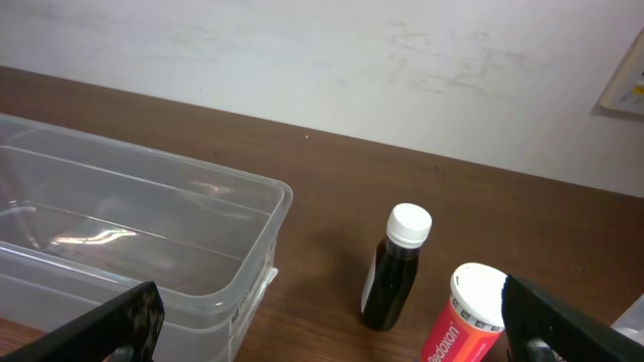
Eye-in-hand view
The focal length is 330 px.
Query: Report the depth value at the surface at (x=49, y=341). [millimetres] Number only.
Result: 61
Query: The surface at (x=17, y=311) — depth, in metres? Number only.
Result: 0.229
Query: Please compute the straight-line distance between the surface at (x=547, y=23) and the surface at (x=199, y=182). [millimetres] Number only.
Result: 559
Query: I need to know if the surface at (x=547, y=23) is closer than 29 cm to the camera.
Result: No
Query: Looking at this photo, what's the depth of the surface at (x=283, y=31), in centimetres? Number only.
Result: 56.7
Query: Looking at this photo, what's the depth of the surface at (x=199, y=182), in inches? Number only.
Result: 11.5
